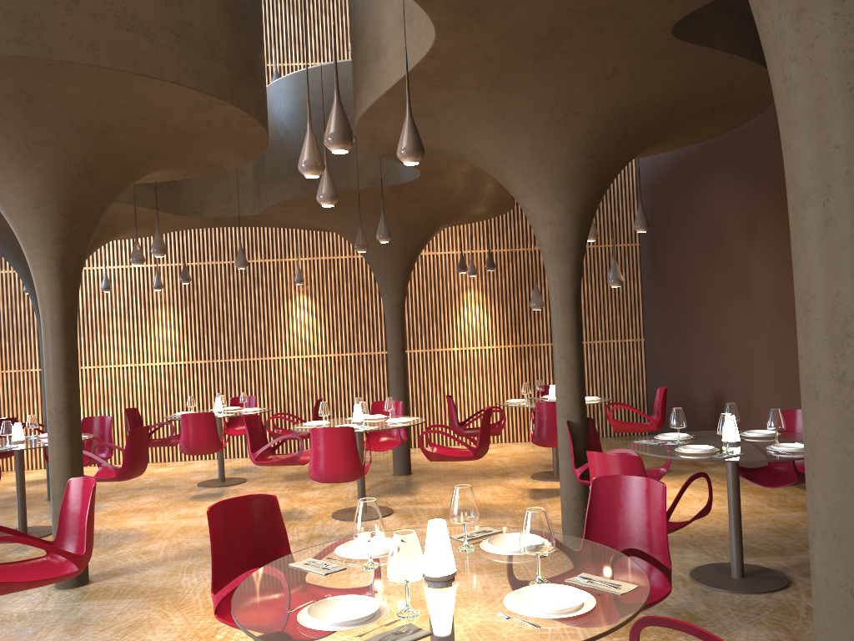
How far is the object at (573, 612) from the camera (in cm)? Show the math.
Edges: (504, 606), (596, 600)
Physical size ~ 33.3 cm
Size in pixels = sqrt((596 - 504)**2 + (606 - 600)**2) = 92 px
Focal length ~ 740 px
Distance from the camera = focal length * physical size / size in pixels = 740 * 33.3 / 92 = 267.8 cm
